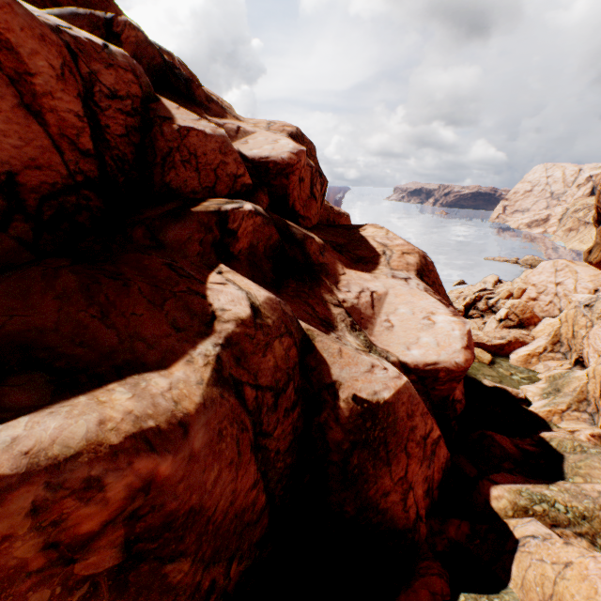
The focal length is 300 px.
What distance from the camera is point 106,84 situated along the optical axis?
1416cm

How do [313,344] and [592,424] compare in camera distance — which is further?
[592,424]

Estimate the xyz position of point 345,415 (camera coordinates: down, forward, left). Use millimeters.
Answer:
(3993, 10430, -1548)

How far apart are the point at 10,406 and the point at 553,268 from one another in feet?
163

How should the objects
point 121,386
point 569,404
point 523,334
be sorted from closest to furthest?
point 121,386 < point 569,404 < point 523,334

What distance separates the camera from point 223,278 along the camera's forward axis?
1110cm

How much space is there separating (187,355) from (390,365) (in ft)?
26.7

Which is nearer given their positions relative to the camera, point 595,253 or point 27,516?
point 27,516

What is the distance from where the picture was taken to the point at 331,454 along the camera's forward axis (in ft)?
34.6

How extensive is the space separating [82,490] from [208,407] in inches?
103

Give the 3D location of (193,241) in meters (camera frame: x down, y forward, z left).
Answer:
(-2.47, 12.67, 4.49)

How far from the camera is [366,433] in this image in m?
10.3

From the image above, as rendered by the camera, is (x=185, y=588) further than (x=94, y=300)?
No

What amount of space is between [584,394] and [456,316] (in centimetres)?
1664

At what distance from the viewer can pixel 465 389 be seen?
26844 millimetres

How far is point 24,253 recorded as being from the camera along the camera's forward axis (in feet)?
36.7

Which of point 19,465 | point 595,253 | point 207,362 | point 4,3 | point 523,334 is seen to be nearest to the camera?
point 19,465

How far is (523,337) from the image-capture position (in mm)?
34969

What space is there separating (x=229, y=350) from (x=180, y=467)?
3.60 m

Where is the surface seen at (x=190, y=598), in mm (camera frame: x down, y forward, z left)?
(6112, 6160, 2262)

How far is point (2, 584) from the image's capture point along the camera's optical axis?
384cm

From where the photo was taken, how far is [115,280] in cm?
887

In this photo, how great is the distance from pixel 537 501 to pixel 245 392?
1381cm
